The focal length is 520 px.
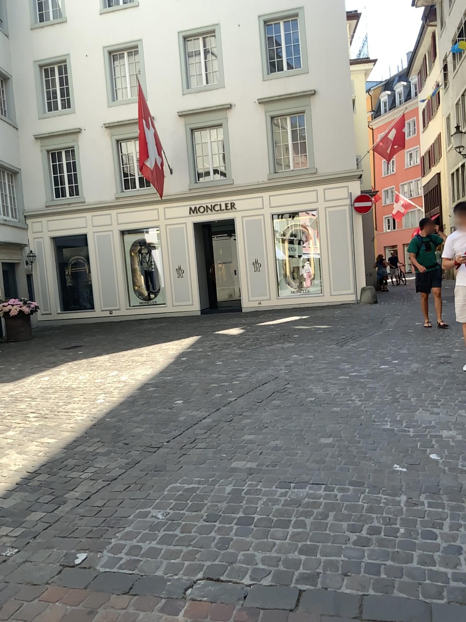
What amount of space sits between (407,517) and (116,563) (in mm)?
1443

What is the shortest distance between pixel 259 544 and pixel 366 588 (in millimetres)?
563

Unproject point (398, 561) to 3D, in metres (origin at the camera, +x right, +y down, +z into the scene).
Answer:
(0.71, 1.09, 2.25)

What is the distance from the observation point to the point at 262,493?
3.01 metres

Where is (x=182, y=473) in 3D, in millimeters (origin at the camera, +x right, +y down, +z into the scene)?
(-344, 1090, 3439)

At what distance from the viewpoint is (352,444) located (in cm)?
366

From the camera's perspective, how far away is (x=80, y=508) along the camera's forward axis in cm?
308

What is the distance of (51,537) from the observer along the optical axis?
2781 mm

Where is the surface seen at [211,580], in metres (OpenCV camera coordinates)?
(-0.10, 1.17, 2.24)

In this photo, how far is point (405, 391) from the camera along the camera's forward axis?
480cm

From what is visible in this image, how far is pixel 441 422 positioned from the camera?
3895 millimetres

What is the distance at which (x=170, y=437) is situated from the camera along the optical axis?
168 inches

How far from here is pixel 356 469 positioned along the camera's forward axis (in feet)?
10.6

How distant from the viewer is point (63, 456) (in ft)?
13.0

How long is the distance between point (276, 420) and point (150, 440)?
3.52ft
